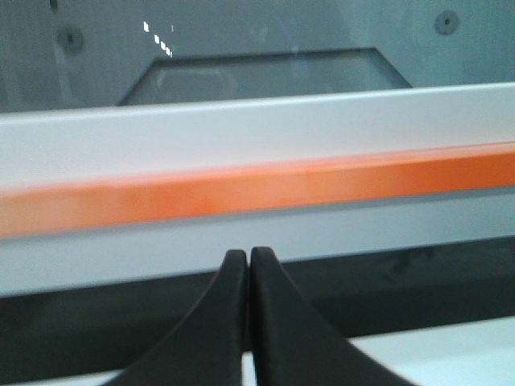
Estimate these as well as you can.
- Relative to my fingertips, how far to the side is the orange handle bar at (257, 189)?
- Right by 0.7cm
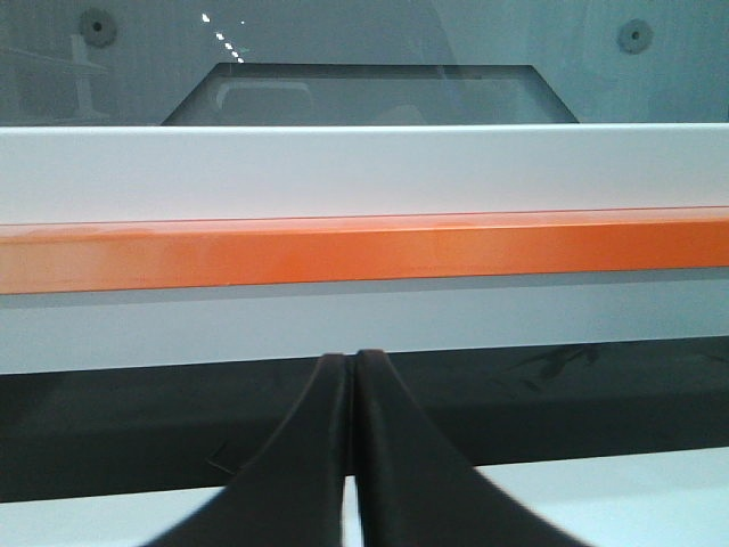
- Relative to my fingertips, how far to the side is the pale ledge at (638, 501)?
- Right by 12.6cm
